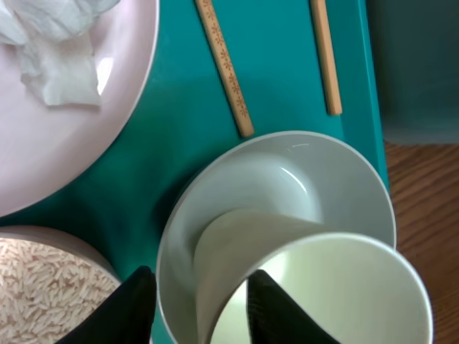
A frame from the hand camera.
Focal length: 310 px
- If this photo were cut into a left photo and a right photo, which one, left or right, would the rice at (9, 291) mostly fit into?
Options: left | right
- left
- After a quarter turn to the right, which edge would the rice at (9, 291) be closer to, the top or bottom?
Options: top | bottom
- top
